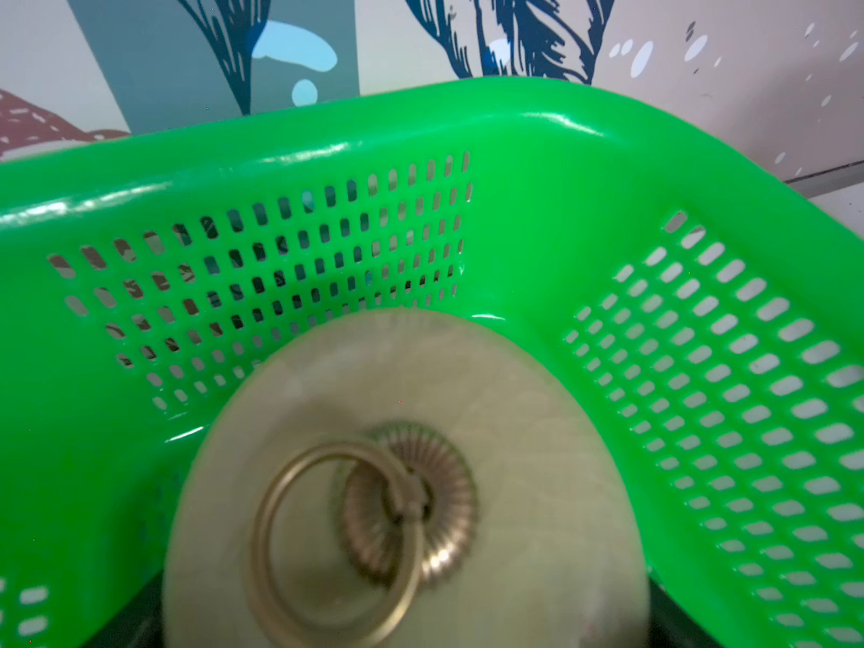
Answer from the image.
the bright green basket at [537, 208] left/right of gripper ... right
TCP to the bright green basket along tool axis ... 87 millimeters
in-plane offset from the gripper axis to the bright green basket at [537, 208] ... right: 55 millimeters, then up: 59 millimeters
